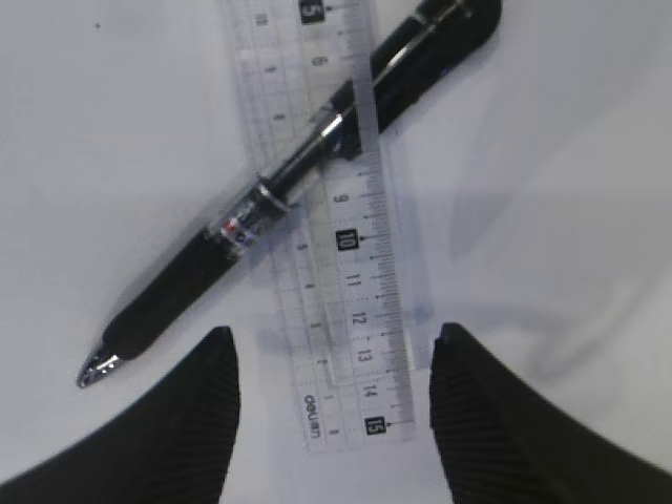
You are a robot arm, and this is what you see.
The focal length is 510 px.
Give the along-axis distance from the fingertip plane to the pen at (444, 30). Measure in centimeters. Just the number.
1.9

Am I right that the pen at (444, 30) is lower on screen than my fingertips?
no

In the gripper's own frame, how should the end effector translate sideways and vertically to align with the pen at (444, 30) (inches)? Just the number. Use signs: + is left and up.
[-1.0, 2.6]

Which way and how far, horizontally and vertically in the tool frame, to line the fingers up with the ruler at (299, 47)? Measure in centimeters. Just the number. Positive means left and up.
[0.7, 6.3]

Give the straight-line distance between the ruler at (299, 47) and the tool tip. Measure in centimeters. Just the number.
6.7

